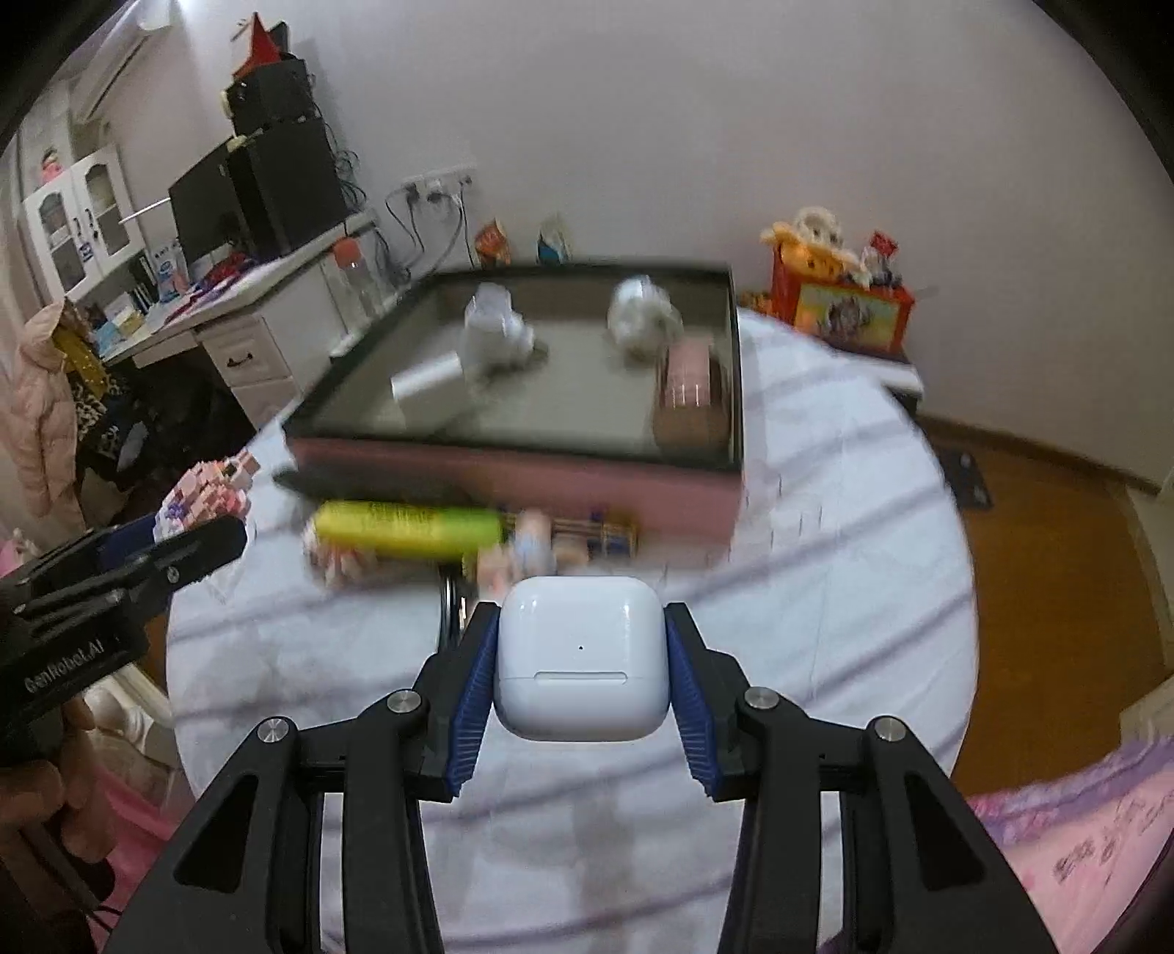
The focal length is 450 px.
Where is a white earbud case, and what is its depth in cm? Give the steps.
Pixel: (584, 654)
Endpoints: (496, 659), (668, 659)
Size in pixels = 668 - 496 = 172 px
Real size ≈ 4.0 cm
Depth = focal length · real size / size in pixels = 450 · 4.0 / 172 = 10.5 cm
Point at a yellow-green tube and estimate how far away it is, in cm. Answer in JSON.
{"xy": [412, 529], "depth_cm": 21.7}
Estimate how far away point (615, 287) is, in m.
0.362
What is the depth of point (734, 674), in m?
0.086
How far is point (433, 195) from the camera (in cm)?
100.1
